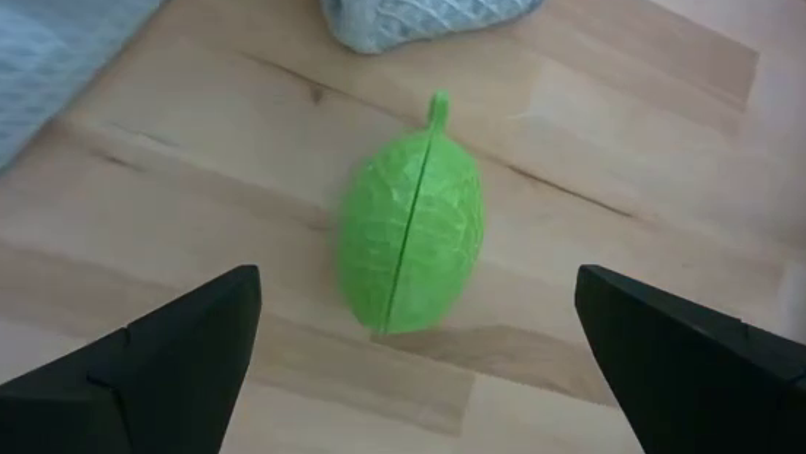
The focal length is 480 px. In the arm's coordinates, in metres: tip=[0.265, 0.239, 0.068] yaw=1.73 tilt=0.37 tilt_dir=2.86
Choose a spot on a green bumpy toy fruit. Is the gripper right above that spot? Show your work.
Green bumpy toy fruit: at (411, 235)
Where the gripper would land: (404, 263)
Gap right in the image ≈ 0.002 m
Gap up in the image ≈ 0.008 m
Image right, in the arm's axes = (cos(yaw), sin(yaw)) = (cos(1.73), sin(1.73)) = (-0.159, 0.987)
Image up, in the arm's axes = (-sin(yaw), cos(yaw)) = (-0.987, -0.159)
Move = gap right × image right + gap up × image up = 0.002 × (-0.159, 0.987) + 0.008 × (-0.987, -0.159) = (-0.008, 0.001) m
New position = tip + move = (0.265, 0.239) + (-0.008, 0.001) = (0.257, 0.240) m
Distance to move = √((-0.008)² + 0.001²) = 0.008 m
Lined up (within 0.02 m)? 0.008 < 0.02, so yes
